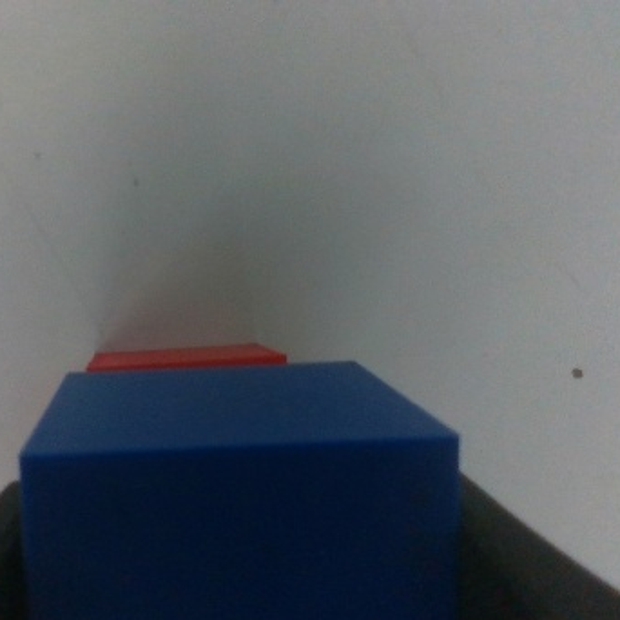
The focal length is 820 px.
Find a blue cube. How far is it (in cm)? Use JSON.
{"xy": [240, 490], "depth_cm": 10.0}
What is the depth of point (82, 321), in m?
0.23
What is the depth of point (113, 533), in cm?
9.8
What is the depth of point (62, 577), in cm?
9.8
